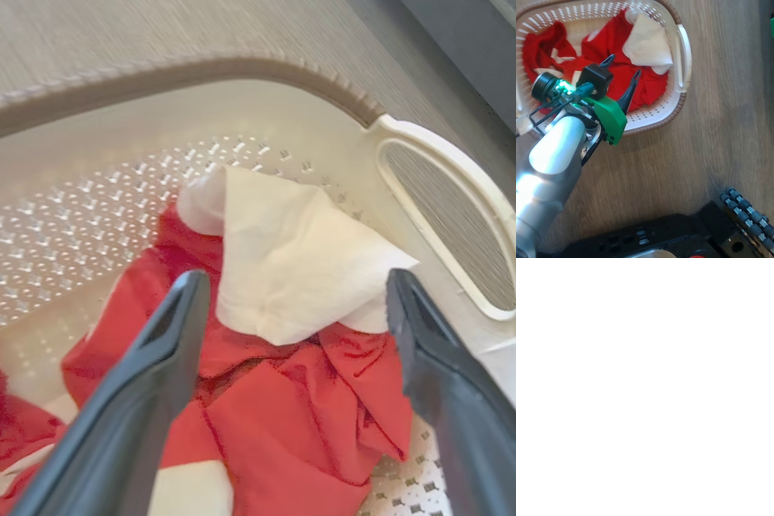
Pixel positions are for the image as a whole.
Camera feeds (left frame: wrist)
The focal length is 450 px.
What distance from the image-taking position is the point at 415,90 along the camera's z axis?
1.444 ft

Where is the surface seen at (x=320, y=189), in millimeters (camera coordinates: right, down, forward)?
(31, -34, 216)

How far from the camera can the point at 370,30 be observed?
1.486 ft

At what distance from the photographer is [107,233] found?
0.25m

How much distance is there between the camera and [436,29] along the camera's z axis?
1.187 ft

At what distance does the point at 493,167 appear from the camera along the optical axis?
1.398ft

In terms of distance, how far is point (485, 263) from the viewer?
390 millimetres

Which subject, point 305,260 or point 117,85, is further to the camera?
point 305,260

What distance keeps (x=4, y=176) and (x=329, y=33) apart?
0.37 metres

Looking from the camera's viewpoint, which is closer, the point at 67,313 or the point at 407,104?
the point at 67,313

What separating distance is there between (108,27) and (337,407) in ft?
1.15

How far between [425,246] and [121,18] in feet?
1.10

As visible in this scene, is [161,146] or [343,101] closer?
[343,101]

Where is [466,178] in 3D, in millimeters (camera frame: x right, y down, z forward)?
(78, -30, 158)

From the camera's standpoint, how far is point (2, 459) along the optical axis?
0.25 meters

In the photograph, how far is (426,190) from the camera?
40.0 cm

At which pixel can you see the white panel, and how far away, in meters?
[289,268], 0.216 meters

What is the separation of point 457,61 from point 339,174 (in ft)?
0.80

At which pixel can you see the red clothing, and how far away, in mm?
(297, 422), 219 mm
